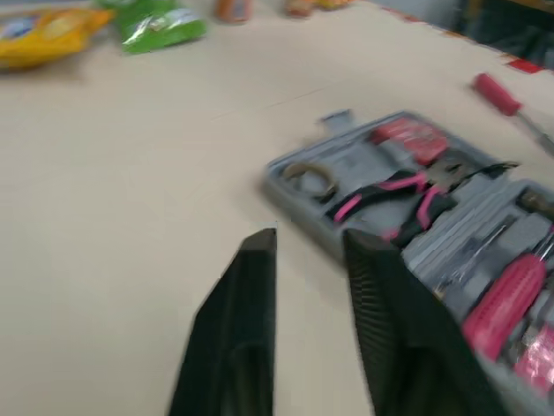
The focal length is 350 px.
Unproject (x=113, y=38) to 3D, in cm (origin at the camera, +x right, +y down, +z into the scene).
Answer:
(-20.2, -21.0, 42.5)

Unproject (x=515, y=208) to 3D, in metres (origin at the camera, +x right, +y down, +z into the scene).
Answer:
(0.201, 0.001, 0.285)

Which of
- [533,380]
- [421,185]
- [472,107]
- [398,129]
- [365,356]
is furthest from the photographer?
[472,107]

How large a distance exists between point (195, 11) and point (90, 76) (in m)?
0.275

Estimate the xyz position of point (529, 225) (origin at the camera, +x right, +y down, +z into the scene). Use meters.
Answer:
(0.201, 0.014, 0.269)

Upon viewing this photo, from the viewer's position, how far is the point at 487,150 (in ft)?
1.193

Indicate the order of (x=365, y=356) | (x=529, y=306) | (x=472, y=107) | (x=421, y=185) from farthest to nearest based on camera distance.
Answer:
(x=472, y=107) → (x=421, y=185) → (x=529, y=306) → (x=365, y=356)

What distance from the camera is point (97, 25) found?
1.281 ft

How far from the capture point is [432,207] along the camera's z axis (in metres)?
0.260

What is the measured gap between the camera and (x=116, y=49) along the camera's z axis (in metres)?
0.405

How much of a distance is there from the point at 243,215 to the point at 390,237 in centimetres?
10.1

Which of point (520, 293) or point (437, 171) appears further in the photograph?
point (437, 171)

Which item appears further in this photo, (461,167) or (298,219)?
(461,167)

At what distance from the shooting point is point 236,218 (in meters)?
0.236

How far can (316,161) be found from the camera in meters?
0.286

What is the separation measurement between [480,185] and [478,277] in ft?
0.343

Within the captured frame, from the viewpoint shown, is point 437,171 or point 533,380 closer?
point 533,380

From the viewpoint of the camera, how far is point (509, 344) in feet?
0.632

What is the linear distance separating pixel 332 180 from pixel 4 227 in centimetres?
21.7

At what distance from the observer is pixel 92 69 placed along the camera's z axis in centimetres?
36.2

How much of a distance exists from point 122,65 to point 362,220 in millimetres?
313

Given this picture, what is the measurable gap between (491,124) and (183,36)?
40.7cm

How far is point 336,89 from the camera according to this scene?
1.353 ft
